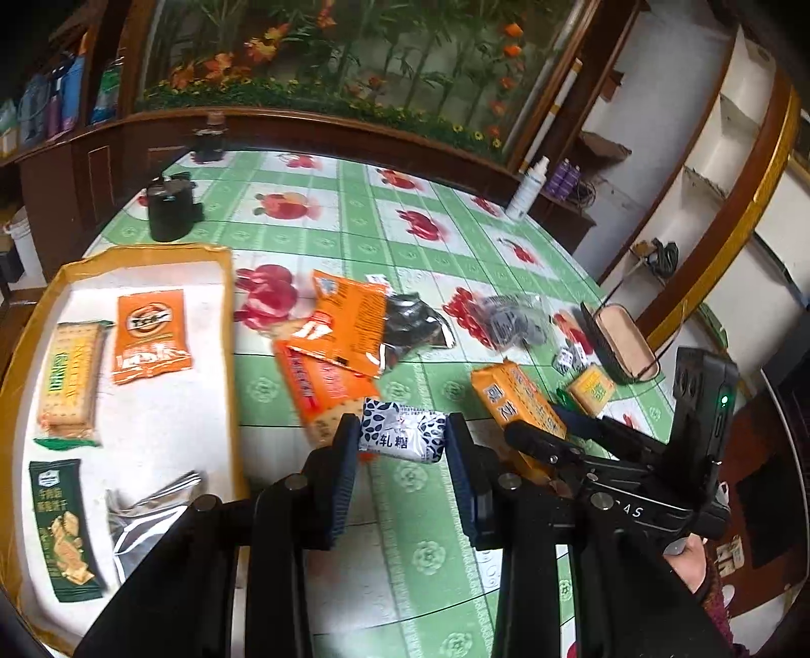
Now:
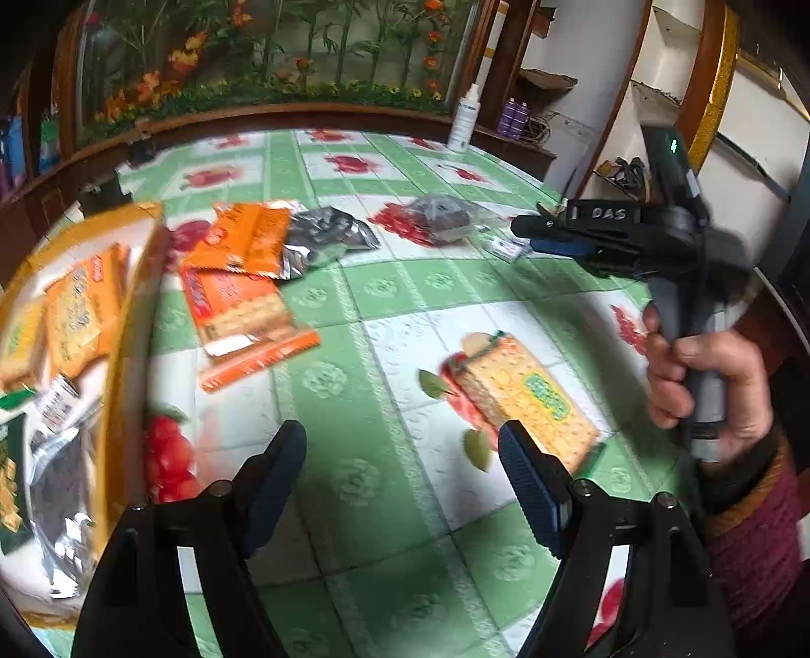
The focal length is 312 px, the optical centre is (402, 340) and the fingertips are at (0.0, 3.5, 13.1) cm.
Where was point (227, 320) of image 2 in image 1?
[335, 417]
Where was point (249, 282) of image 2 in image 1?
[353, 379]
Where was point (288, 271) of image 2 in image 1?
[383, 368]
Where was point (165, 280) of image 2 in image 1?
[250, 338]
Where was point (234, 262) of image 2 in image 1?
[339, 356]
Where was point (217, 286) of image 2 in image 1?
[323, 378]
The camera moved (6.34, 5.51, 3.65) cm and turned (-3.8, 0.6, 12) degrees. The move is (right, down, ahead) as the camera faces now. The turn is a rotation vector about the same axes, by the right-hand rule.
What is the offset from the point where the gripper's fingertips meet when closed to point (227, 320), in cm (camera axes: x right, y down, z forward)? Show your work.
Same point in image 1: (335, 417)
Lens distortion: too large to triangulate
Estimated depth ≈ 15.3 cm
Right of the camera ≈ -9.7 cm
Down from the camera ≈ -1.1 cm
From the fingertips = (right, down, depth) − fingertips = (-9.7, -1.1, 15.3) − (0.0, 3.5, 13.1) = (-9.7, -4.6, 2.2) cm
Would the fingertips close on that exact spot? no
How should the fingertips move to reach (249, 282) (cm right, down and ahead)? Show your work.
Same point in image 1: (353, 379)
Lens distortion: too large to triangulate
Estimated depth ≈ 17.3 cm
Right of the camera ≈ -9.4 cm
Down from the camera ≈ -3.6 cm
From the fingertips = (right, down, depth) − fingertips = (-9.4, -3.6, 17.3) − (0.0, 3.5, 13.1) = (-9.4, -7.1, 4.2) cm
Would the fingertips close on that exact spot? no
